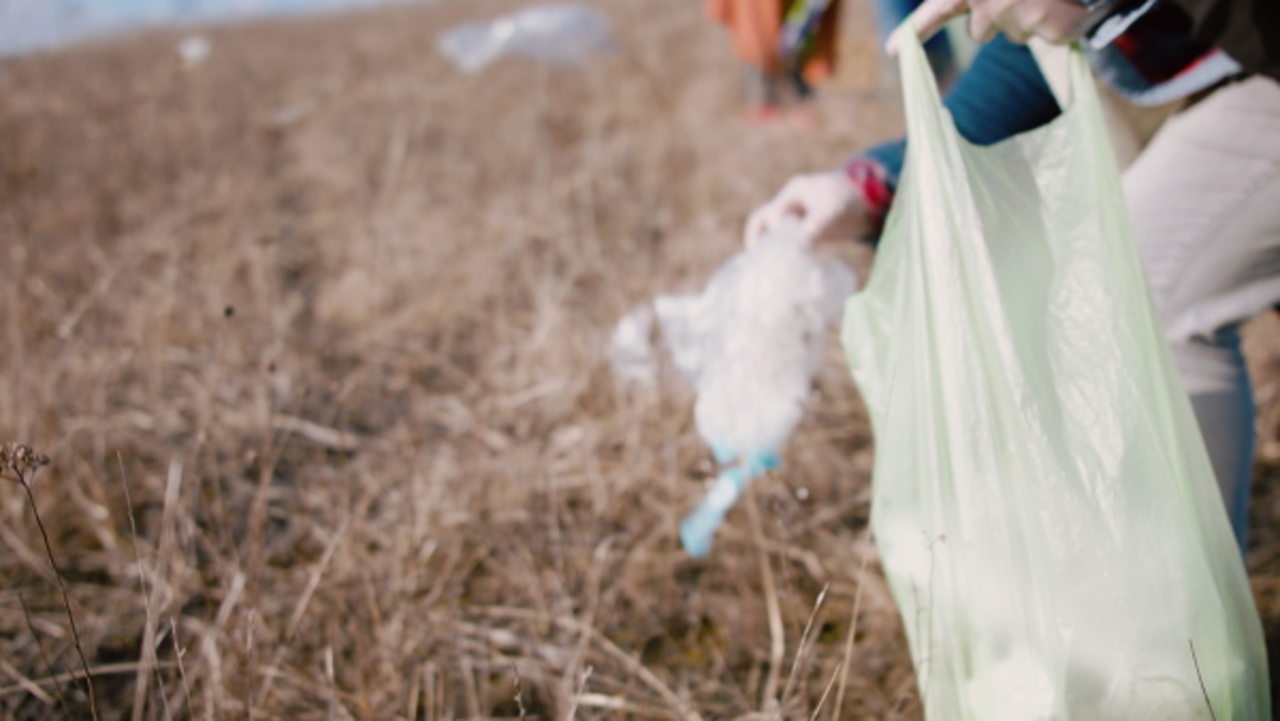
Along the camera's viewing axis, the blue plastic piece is 90.7 cm out.
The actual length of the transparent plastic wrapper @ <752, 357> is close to 35.2 cm.
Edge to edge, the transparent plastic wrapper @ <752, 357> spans 15.8 cm.
